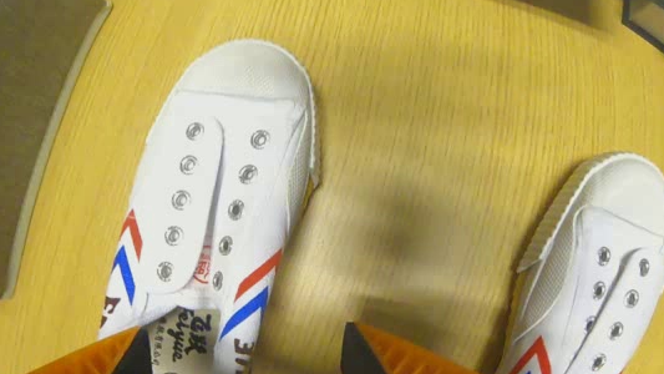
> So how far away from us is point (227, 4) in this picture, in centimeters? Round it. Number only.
24
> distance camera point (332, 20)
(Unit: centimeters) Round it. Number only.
23
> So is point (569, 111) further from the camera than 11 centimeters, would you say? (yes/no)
yes
